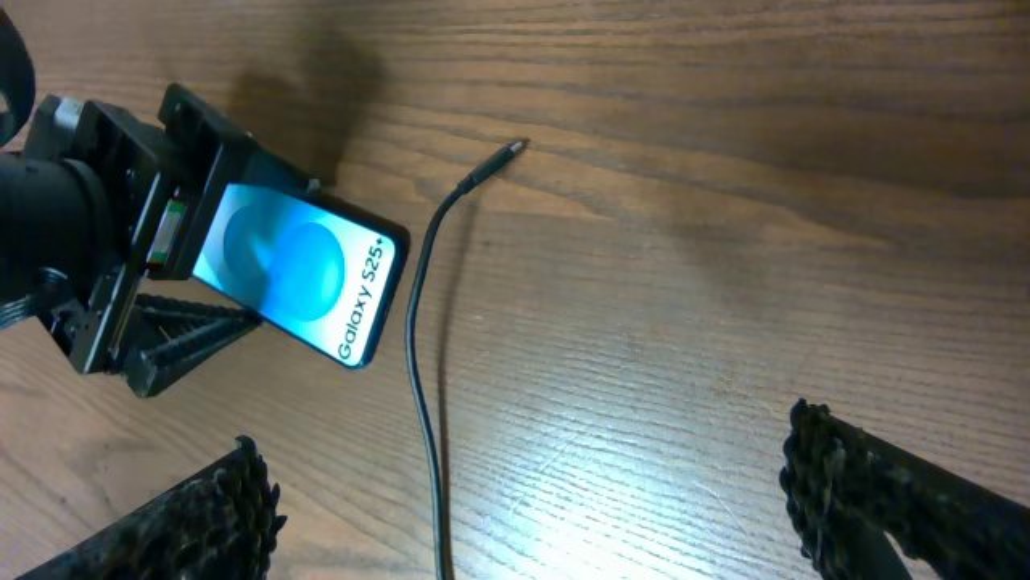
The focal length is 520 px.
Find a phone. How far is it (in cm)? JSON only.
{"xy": [298, 258], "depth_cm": 29.1}
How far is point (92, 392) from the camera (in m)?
0.38
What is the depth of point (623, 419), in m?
0.22
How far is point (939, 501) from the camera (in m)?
0.07
